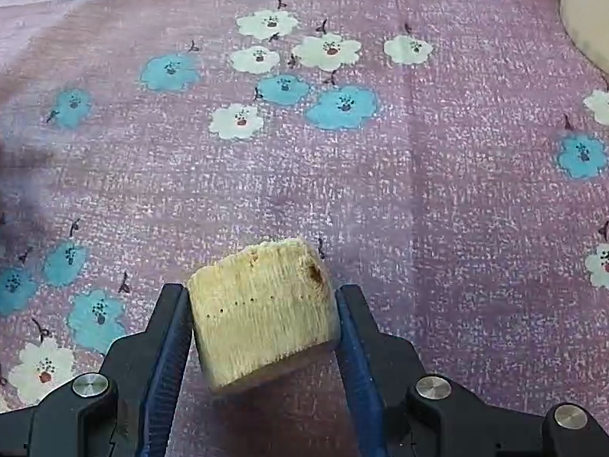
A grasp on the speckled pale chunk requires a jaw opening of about 34 mm.
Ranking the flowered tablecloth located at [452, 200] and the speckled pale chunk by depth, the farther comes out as the flowered tablecloth.
